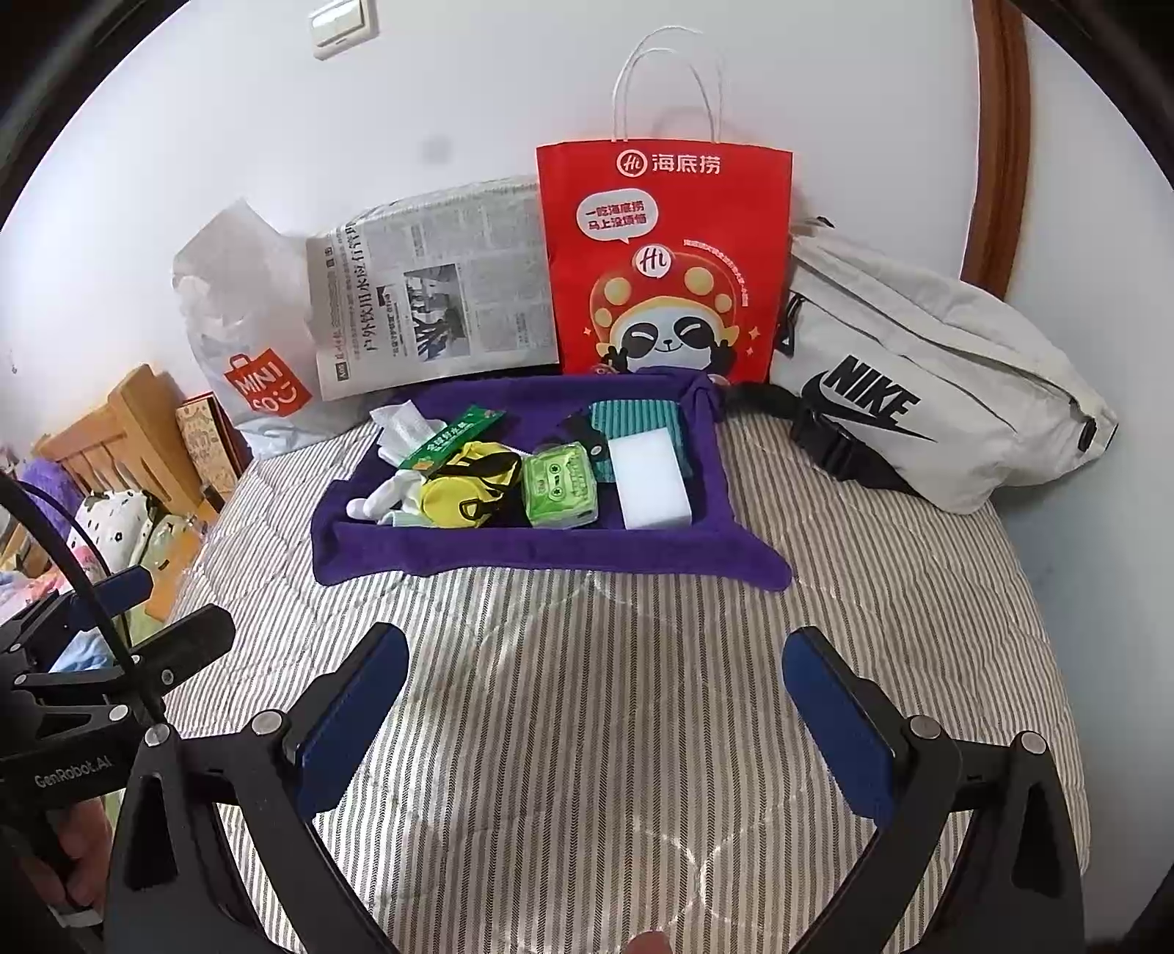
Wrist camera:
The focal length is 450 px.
For the white sponge at column 654, row 501, the width is 5.0 cm.
A straight line from the white sponge at column 654, row 501 to the green tissue pack at column 560, row 498 would be 7.5 cm long.
In camera coordinates, the white sponge at column 654, row 501 has a depth of 33.2 cm.
